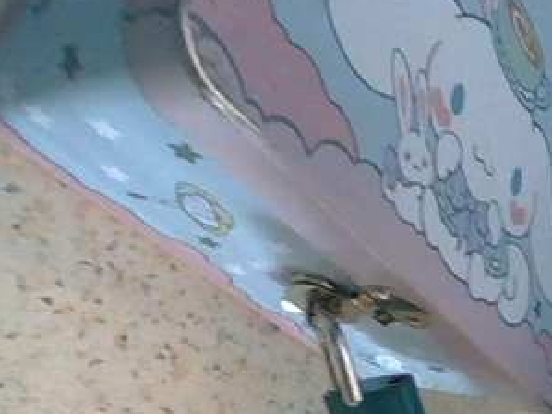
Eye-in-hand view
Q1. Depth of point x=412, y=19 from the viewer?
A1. 0.152 metres

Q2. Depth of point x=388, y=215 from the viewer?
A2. 0.143 metres

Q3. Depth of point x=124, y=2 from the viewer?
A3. 0.125 metres

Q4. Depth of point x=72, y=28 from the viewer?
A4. 0.136 metres

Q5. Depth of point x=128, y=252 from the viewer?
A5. 0.189 metres

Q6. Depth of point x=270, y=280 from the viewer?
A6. 0.187 metres

